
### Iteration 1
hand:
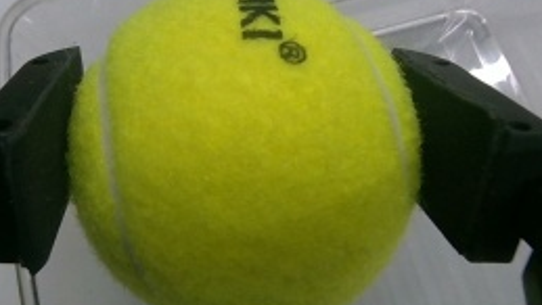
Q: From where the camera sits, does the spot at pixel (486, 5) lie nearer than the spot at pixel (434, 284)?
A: no
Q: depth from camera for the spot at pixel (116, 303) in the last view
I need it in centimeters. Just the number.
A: 15.0
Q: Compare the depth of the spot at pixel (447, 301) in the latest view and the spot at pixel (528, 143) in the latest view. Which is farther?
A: spot at pixel (447, 301) in the latest view

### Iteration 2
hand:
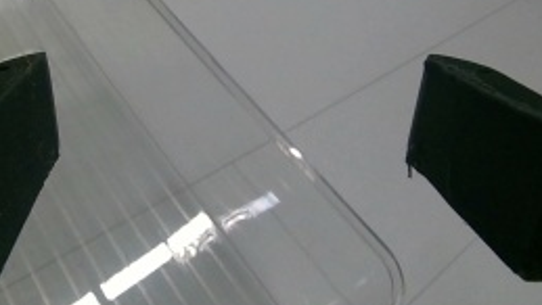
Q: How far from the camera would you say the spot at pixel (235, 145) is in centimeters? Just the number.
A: 21.7
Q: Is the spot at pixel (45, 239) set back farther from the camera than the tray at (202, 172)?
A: no
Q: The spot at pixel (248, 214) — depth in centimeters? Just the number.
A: 19.9
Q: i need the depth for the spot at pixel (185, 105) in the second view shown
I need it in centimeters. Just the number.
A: 22.2
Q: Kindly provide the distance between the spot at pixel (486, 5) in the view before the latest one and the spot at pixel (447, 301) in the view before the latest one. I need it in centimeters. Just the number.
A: 11.1
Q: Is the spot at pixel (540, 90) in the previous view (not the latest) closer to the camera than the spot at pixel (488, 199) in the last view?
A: no
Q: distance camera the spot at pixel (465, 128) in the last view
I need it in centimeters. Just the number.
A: 9.2
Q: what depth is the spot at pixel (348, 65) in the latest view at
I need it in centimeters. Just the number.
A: 27.1
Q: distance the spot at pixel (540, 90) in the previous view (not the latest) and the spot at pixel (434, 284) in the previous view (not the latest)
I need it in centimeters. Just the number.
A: 8.1
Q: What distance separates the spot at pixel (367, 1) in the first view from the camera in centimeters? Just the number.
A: 18.1
